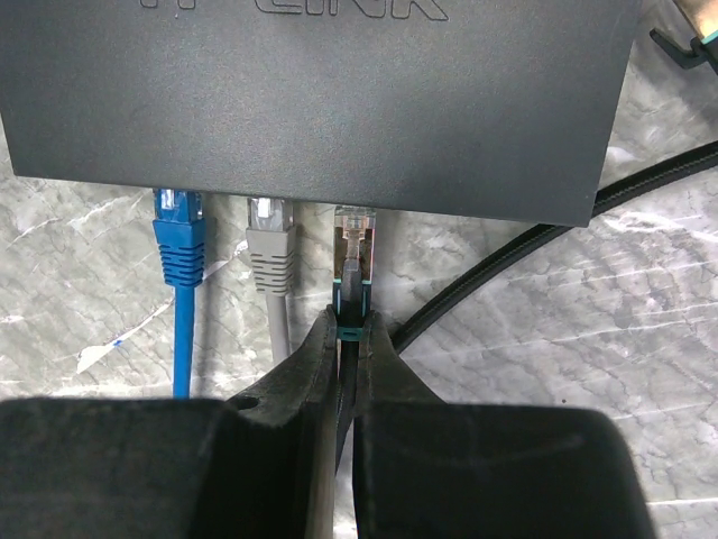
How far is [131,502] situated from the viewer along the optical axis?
30mm

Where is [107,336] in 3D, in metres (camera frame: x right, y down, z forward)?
(-0.102, 0.027, 0.172)

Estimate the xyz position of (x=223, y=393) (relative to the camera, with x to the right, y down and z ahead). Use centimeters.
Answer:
(-5.7, 5.0, 17.3)

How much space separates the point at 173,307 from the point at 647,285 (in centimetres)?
16.2

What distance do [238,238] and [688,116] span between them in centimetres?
13.9

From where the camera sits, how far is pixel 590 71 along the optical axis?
0.10 meters

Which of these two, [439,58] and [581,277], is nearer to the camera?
[439,58]

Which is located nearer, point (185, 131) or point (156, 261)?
point (185, 131)

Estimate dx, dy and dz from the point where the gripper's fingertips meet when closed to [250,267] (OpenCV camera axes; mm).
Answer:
(-35, -18, 4)

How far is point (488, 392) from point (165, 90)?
0.14 metres

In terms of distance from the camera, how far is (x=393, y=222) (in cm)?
14.1

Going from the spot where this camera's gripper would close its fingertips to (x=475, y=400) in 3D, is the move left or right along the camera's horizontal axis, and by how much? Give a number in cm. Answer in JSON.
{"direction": "right", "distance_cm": 4.4}

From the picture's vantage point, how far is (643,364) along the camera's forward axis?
0.15 metres

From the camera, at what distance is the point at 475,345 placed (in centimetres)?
15.2

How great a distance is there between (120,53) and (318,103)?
0.05m

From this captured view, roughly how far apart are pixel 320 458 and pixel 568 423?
0.152ft

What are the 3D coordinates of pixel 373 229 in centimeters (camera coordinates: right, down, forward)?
(0.2, -1.1, 12.7)

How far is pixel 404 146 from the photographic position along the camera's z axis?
0.11 m

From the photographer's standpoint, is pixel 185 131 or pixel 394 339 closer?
pixel 185 131

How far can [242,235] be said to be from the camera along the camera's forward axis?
0.15 meters

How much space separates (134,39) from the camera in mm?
108

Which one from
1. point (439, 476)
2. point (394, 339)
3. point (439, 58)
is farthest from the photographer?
point (394, 339)

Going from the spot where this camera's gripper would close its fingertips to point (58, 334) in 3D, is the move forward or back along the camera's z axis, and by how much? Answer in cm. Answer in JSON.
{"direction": "forward", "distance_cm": 2.5}

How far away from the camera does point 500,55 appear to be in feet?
0.32

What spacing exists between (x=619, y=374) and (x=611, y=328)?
0.059 feet

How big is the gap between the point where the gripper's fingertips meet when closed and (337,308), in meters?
0.01

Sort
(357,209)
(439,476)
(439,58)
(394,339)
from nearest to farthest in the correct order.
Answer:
(439,476) → (439,58) → (357,209) → (394,339)
